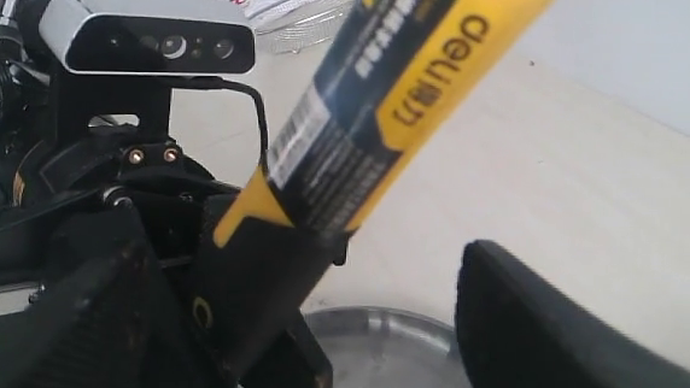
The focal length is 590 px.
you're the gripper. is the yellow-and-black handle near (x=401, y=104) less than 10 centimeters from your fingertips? yes
